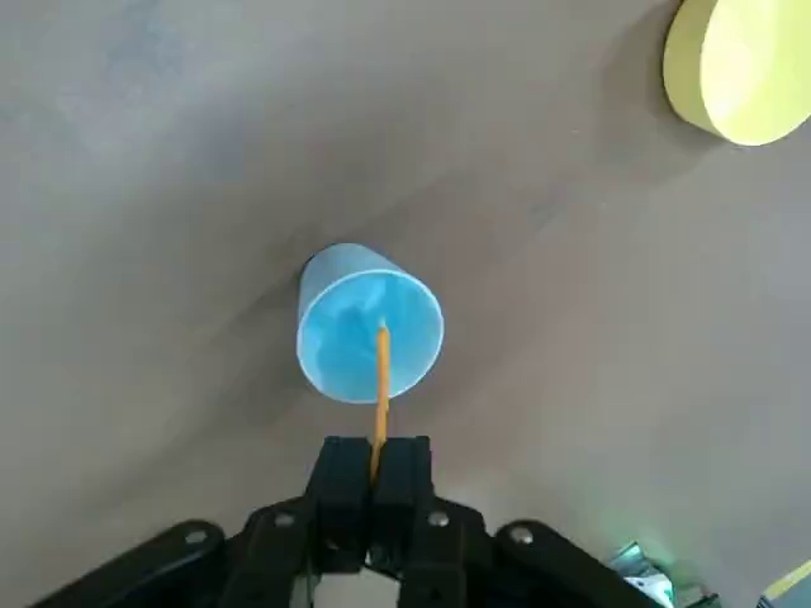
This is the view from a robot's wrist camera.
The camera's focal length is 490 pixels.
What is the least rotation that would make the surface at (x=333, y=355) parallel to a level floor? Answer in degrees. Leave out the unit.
82

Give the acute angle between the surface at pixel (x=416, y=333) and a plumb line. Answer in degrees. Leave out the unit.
6

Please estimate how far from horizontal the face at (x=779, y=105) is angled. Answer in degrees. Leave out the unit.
70

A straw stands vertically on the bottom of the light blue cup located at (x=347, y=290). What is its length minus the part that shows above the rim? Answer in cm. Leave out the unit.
8

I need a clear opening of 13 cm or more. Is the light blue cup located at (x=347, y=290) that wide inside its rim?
No.

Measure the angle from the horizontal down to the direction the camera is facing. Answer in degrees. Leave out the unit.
61

